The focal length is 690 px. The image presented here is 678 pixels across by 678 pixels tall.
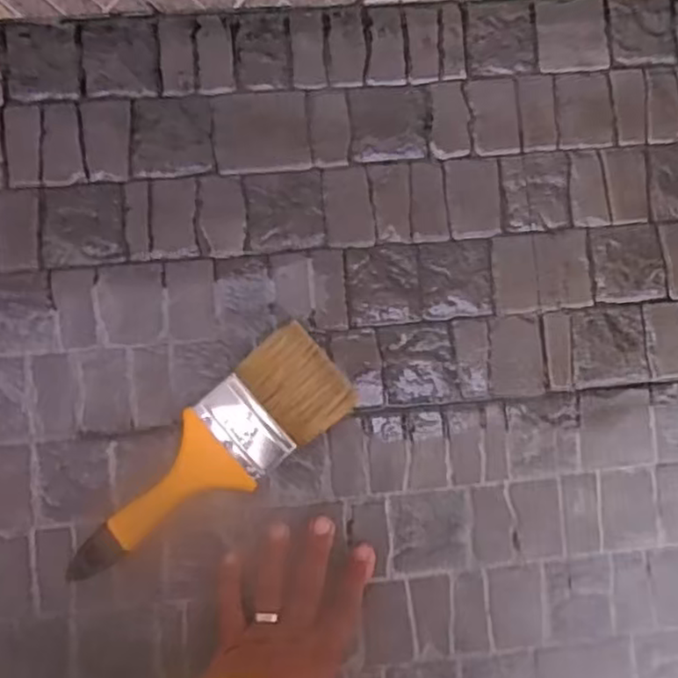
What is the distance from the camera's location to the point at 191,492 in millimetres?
491

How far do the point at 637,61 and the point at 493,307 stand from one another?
23.0cm

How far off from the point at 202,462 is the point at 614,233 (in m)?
0.355

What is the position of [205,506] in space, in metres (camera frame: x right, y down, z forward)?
(-0.095, 0.119, 0.493)

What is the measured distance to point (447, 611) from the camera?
510mm

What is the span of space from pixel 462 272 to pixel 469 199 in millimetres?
56

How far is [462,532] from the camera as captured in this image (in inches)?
20.23

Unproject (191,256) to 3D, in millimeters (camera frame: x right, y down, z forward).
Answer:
(-110, -61, 514)

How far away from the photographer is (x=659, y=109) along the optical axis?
21.49 inches

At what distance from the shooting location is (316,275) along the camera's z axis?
20.40 inches

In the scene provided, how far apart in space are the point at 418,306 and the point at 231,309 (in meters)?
0.140

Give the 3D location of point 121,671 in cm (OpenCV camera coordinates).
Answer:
(-15.5, 23.6, 49.4)

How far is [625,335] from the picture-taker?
1.743ft

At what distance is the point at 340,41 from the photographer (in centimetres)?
53.4

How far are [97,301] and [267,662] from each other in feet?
0.926

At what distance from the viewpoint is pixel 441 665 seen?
509 mm

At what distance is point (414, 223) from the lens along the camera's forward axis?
0.527 metres

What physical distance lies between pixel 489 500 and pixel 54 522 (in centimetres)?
31.5
